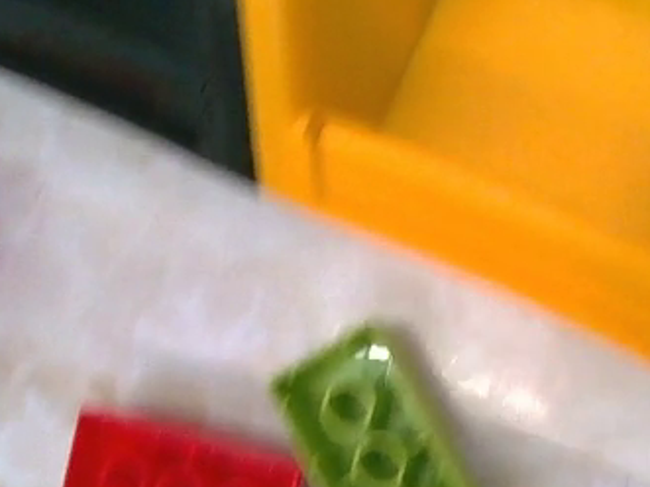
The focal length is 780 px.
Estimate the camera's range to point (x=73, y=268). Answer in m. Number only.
0.245

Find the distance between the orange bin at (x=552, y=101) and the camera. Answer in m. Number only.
0.198

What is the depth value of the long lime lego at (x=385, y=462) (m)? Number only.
0.186

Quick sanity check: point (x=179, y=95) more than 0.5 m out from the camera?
No

